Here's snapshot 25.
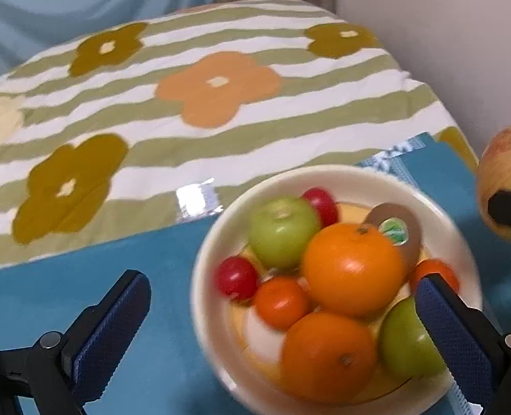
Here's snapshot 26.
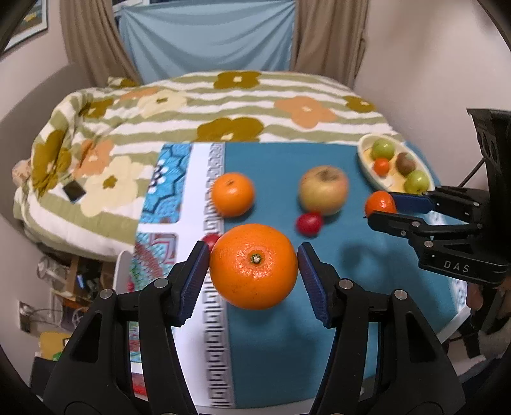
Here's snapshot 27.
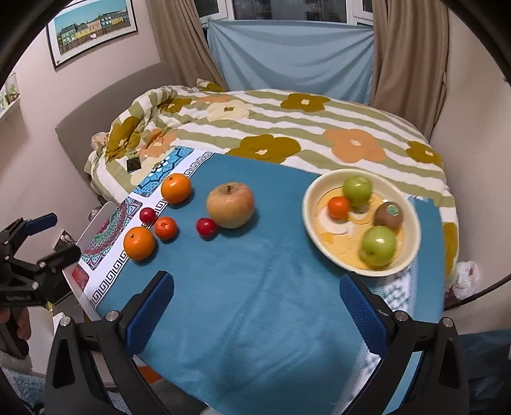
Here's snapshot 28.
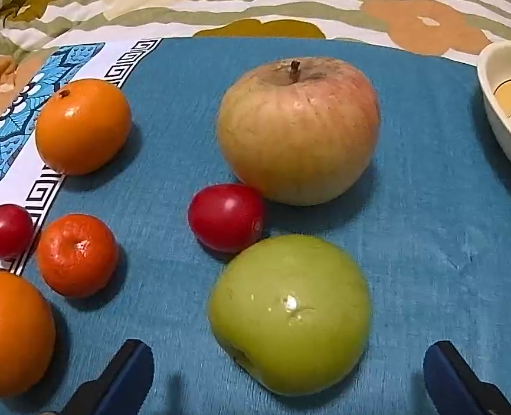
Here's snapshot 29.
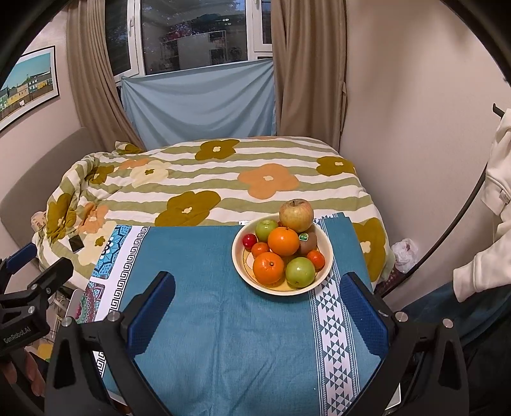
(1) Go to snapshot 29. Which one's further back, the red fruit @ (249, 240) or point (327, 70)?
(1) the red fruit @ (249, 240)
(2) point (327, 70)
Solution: 2
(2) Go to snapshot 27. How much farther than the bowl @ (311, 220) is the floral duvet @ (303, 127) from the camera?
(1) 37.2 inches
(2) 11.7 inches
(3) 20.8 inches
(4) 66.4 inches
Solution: 3
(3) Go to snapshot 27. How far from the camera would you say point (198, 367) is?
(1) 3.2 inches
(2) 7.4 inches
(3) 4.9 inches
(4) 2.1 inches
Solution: 2
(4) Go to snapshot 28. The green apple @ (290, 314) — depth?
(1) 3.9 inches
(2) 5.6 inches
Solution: 1
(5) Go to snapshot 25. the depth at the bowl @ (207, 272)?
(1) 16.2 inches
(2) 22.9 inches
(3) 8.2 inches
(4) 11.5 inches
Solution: 3
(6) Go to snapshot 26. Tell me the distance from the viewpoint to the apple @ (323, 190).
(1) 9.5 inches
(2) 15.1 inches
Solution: 1
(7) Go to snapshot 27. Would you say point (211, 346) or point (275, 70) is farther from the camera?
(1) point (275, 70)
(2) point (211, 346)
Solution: 1
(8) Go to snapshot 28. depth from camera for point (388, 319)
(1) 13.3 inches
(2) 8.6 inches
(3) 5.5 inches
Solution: 3
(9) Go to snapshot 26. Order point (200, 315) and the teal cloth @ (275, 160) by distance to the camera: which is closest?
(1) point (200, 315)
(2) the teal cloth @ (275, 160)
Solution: 1
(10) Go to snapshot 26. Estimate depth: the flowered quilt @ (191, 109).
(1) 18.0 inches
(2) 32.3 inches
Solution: 2
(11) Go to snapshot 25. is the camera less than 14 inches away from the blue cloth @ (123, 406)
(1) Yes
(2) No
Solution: 1
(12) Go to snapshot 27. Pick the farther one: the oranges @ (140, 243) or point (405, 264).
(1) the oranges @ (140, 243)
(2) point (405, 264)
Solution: 1
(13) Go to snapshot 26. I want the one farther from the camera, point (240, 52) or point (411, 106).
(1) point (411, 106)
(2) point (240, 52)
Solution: 2
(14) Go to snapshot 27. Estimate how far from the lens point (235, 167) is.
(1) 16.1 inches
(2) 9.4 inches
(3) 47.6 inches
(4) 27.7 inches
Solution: 1
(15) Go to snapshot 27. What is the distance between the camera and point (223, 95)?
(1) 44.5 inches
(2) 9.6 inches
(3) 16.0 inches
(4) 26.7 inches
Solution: 1
